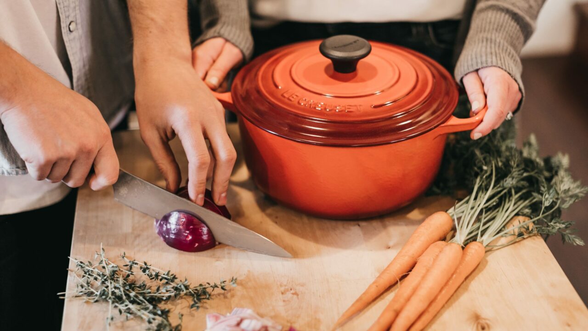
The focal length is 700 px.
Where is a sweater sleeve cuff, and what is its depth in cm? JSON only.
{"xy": [230, 37], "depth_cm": 87.1}
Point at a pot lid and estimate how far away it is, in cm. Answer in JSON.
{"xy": [344, 93], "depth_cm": 74.8}
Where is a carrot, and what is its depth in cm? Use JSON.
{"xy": [401, 261], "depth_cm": 73.5}
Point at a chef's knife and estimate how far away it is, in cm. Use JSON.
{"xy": [172, 201], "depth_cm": 73.9}
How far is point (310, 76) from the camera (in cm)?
78.3
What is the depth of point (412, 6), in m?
0.89
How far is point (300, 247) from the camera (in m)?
0.78
